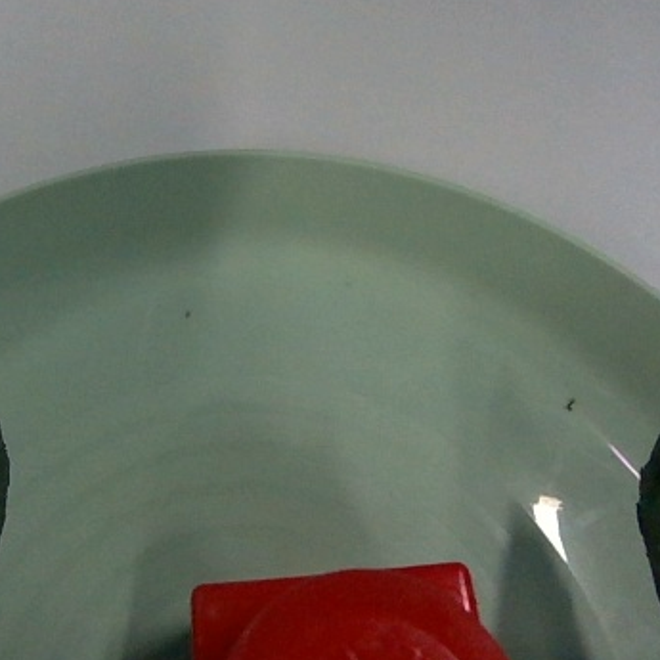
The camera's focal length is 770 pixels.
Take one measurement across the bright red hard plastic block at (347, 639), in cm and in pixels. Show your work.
Physical size ~ 3.3 cm
Endpoints: (194, 639), (494, 639)
Size in pixels = 494 - 194 = 300 px
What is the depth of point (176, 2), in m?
0.191
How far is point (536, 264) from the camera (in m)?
0.132
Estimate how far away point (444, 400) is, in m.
0.129
